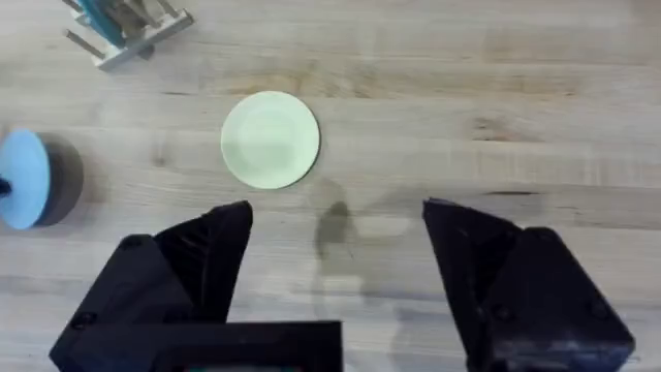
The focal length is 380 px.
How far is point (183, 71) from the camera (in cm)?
45.7
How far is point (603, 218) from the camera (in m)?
0.405
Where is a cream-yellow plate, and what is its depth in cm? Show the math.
Location: (270, 134)
Opposite edges: (221, 140), (319, 140)
Size in pixels = 319 − 221 = 98 px
Physical size ≈ 11.5 cm
Depth = focal length × physical size ÷ size in pixels = 380 × 11.5 ÷ 98 = 44.6 cm
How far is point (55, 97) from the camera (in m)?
0.465
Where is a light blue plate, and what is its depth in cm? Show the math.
Location: (24, 155)
Opposite edges: (25, 130), (25, 228)
Size in pixels = 228 − 130 = 98 px
Physical size ≈ 11.7 cm
Depth = focal length × physical size ÷ size in pixels = 380 × 11.7 ÷ 98 = 45.4 cm
